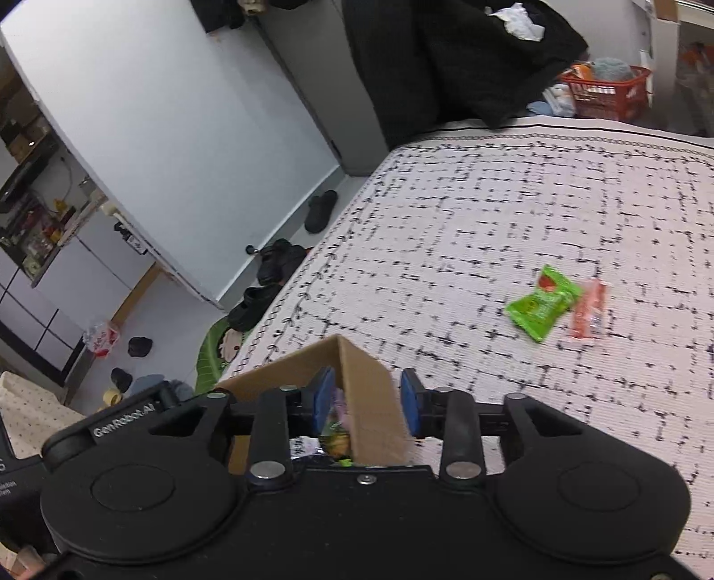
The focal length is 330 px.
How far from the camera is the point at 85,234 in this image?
1650 millimetres

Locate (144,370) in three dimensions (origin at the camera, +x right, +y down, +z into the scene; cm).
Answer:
(-114.5, 39.2, 141.4)

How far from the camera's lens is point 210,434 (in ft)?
0.220

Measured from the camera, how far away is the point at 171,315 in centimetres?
162.0

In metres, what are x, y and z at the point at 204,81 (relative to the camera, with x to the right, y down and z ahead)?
(-0.650, -0.856, 1.020)

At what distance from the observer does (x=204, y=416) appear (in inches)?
3.00

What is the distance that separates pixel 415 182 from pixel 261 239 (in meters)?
1.084

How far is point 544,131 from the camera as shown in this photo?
0.414m

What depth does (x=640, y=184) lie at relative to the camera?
0.939 ft

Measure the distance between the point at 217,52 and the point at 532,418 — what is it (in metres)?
1.538

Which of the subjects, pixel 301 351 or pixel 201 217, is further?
pixel 201 217

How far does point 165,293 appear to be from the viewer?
1.845m

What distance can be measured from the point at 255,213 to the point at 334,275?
3.522 ft

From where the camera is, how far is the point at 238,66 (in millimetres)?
1095

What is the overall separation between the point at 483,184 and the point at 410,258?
14.8 centimetres

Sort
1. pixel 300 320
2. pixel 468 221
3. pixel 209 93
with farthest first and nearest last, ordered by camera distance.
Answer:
pixel 209 93, pixel 300 320, pixel 468 221

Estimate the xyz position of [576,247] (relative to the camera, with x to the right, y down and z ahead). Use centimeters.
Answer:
(21.7, -4.9, 29.4)

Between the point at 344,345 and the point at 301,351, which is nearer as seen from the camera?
the point at 344,345

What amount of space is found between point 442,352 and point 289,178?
53.29 inches

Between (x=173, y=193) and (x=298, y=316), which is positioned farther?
(x=173, y=193)

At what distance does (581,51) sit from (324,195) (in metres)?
1.242

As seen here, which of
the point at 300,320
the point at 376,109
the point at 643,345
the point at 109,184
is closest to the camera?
the point at 643,345

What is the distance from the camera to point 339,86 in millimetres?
1192
